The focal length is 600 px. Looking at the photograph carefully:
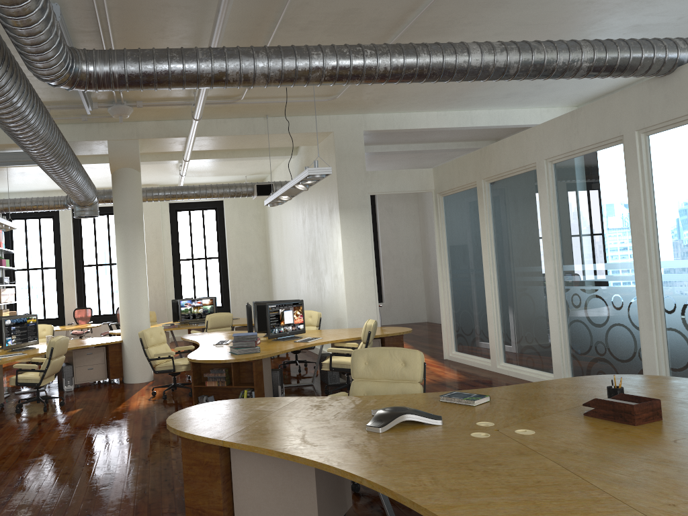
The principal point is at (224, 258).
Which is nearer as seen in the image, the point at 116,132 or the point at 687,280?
the point at 687,280

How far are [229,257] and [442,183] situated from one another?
7.83 m

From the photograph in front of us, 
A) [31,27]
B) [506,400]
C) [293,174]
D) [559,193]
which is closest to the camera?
[31,27]

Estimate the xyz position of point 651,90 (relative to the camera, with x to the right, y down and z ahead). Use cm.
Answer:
(427, -168, 597)

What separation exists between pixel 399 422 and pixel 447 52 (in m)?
3.47

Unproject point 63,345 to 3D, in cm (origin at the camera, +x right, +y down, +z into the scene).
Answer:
(-232, 125, 854)

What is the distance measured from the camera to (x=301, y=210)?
13.1 meters

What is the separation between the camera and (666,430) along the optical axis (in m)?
3.15

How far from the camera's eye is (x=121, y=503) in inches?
182

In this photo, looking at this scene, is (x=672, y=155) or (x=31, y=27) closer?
(x=31, y=27)

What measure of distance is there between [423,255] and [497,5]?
39.2 feet

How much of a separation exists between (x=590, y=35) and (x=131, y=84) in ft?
19.8

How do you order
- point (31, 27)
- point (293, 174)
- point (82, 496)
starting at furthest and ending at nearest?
point (293, 174)
point (82, 496)
point (31, 27)

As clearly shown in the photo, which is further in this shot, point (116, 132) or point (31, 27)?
point (116, 132)

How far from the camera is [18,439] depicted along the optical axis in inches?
271

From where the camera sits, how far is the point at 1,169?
1258 centimetres

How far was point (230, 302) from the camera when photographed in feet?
56.1

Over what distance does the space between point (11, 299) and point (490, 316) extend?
36.9 ft

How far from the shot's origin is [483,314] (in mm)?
9454

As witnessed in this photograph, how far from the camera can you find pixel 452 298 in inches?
410

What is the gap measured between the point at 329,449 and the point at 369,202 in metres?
7.83

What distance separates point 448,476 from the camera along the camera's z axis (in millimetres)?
2688

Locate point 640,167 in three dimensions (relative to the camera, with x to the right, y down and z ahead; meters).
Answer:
(4.32, -0.94, 6.19)
